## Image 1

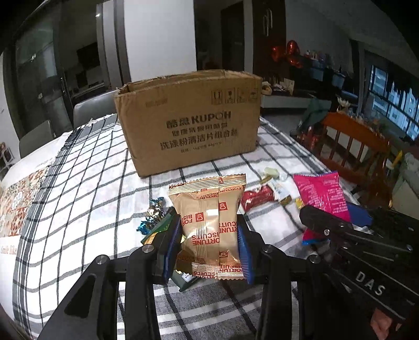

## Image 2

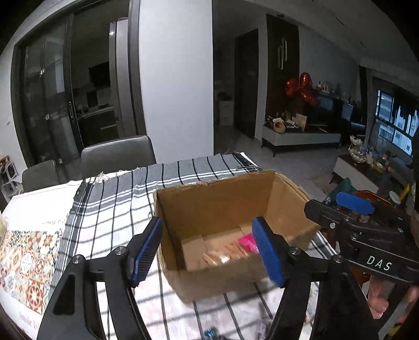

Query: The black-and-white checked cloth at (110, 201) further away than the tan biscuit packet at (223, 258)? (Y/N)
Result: Y.
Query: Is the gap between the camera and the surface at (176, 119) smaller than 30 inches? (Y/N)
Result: N.
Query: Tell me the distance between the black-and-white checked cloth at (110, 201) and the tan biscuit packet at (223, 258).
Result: 15.1 inches.
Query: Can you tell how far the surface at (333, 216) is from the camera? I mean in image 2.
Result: 3.8 inches.
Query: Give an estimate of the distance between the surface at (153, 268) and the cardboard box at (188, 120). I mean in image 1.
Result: 8.2 inches.
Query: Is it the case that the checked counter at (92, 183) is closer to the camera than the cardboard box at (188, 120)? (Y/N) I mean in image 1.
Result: N.
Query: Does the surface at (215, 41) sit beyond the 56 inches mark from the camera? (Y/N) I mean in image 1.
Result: Y.
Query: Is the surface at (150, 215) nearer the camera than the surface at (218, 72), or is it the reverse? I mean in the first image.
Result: The surface at (150, 215).
